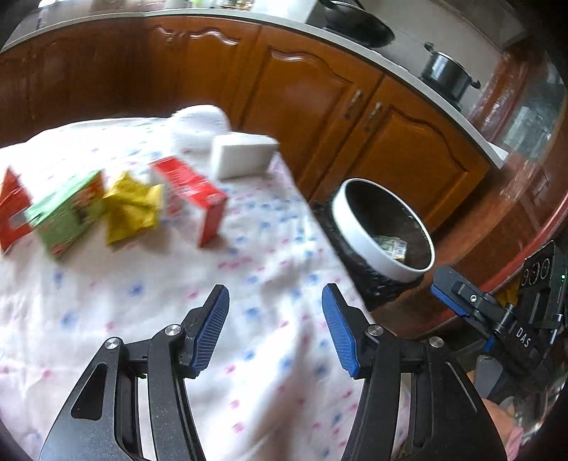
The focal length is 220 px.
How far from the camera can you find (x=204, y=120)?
245 millimetres

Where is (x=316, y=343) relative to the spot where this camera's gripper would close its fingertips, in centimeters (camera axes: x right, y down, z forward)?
(3.6, 5.8, 3.5)

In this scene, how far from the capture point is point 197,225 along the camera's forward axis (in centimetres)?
17.6

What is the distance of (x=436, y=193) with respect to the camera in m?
0.559

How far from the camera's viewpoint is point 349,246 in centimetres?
27.6

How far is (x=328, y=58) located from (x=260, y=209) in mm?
591

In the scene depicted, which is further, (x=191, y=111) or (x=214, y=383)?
(x=191, y=111)

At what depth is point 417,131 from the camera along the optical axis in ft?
1.629

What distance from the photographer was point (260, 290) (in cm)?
18.3

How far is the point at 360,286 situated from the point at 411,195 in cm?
51.7

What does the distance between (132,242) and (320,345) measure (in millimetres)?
186

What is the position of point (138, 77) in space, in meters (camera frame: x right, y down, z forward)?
(-0.792, -0.913, 0.856)

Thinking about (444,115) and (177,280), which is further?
(444,115)

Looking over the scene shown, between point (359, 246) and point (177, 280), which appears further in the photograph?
point (359, 246)

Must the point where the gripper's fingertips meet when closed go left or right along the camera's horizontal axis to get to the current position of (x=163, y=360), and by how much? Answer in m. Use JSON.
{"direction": "left", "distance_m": 0.037}

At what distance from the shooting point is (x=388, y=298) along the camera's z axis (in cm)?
27.5

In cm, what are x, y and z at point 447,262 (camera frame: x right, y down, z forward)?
(57.7, 9.9, 55.2)

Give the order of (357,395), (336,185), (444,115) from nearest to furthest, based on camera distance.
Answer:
(357,395) < (444,115) < (336,185)

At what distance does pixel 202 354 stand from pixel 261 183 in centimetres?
23.1

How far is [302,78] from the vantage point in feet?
1.880

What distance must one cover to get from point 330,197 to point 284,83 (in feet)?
1.674

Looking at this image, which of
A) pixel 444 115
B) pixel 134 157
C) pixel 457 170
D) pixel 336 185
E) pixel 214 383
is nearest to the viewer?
pixel 214 383

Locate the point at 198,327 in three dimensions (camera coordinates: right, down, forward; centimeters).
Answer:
(-3.0, 3.8, 7.9)

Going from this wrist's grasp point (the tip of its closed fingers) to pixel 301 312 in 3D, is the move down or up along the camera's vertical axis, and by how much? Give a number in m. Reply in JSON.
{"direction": "down", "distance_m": 0.035}

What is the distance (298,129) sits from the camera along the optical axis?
0.685 meters

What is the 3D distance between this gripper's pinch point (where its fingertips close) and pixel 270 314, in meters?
0.053

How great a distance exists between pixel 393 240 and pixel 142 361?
400 mm
